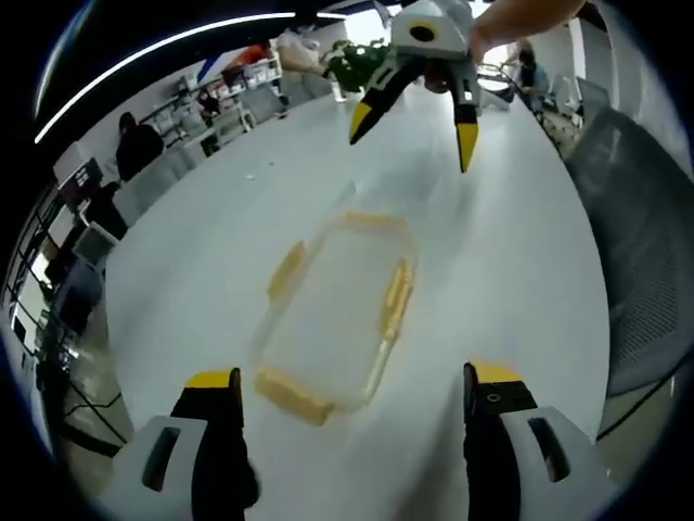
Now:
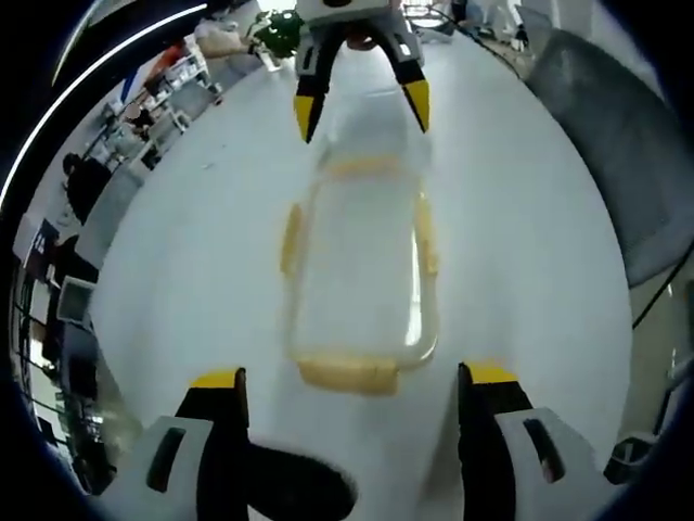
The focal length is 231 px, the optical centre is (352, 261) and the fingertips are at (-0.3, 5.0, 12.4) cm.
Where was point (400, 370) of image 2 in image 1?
[334, 409]
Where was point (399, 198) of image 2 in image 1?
[390, 261]
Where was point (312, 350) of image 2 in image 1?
[274, 369]
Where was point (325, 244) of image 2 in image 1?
[313, 284]
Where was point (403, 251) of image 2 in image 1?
[372, 311]
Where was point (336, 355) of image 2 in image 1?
[290, 380]
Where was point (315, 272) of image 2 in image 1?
[296, 308]
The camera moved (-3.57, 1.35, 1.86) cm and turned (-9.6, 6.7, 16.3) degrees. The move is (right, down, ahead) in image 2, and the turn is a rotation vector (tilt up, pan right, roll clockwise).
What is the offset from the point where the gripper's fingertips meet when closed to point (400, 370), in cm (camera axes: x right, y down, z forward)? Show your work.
In image 1: (334, 409)
Lens distortion: large, but it has little effect on this depth
Without the rotation = (334, 409) rotated by (9.6, -6.7, -16.3) degrees = (343, 363)
Shift in x = 343 - 400 = -57 px
Pixels from centre = 343 - 352 = -9 px
Depth = (focal length × move right - pixels from centre × move ahead) / shift = (231 × (-3.57) - (-9) × 1.86) / (-57) = (-824.67 - (-16.74)) / (-57) = -807.93 / (-57) = 14.2 cm
Right of the camera ≈ 3.3 cm
Down from the camera ≈ 7.4 cm
From the fingertips = (right, down, depth) - fingertips = (3.3, 7.4, 14.2) - (-0.3, 5.0, 12.4) = (3.6, 2.4, 1.8) cm
Would closing now pinch that exact spot? no
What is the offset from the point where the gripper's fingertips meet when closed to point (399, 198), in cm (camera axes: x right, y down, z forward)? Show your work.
In image 1: (390, 261)
Lens distortion: small
Without the rotation = (390, 261) rotated by (9.6, -6.7, -16.3) degrees = (356, 216)
Shift in x = 356 - 399 = -43 px
Pixels from centre = 356 - 352 = 4 px
Depth = (focal length × move right - pixels from centre × move ahead) / shift = (231 × (-3.57) - 4 × 1.86) / (-43) = (-824.67 - 7.44) / (-43) = -832.11 / (-43) = 19.4 cm
Right of the camera ≈ 4.1 cm
Down from the camera ≈ -5.5 cm
From the fingertips = (right, down, depth) - fingertips = (4.1, -5.5, 19.4) - (-0.3, 5.0, 12.4) = (4.4, -10.5, 7.0) cm
Would closing now pinch that exact spot? no
